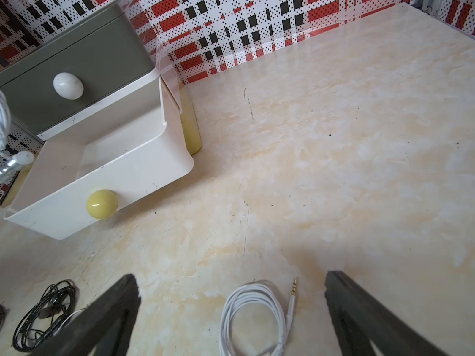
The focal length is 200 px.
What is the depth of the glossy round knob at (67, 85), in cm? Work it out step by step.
Actual span ≈ 2.9 cm
Edge pixels: (62, 97), (73, 75)
Span in the image = √((73 − 62)² + (97 − 75)²) = 25 px
Distance = focal length × actual span / span in the image = 200 × 2.9 / 25 = 23.2 cm
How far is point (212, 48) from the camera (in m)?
0.56
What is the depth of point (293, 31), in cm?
51.8
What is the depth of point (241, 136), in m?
0.36
